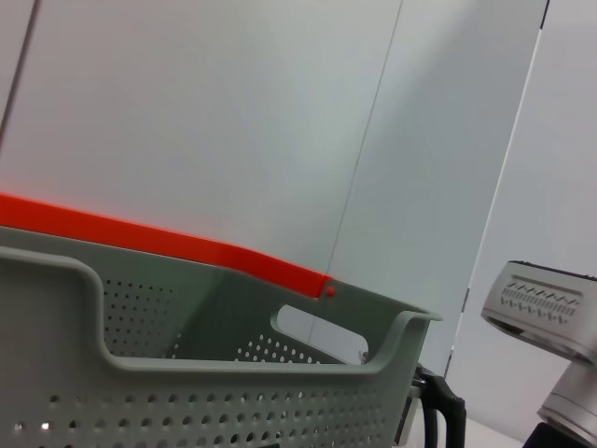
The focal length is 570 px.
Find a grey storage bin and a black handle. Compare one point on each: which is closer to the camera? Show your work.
Grey storage bin: pixel (123, 341), depth ≈ 50.4 cm
Black handle: pixel (438, 397), depth ≈ 55.5 cm
Depths: 50.4 < 55.5
Closer: grey storage bin
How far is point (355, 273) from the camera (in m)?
0.745
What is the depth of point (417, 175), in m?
0.793
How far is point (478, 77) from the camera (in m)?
0.847
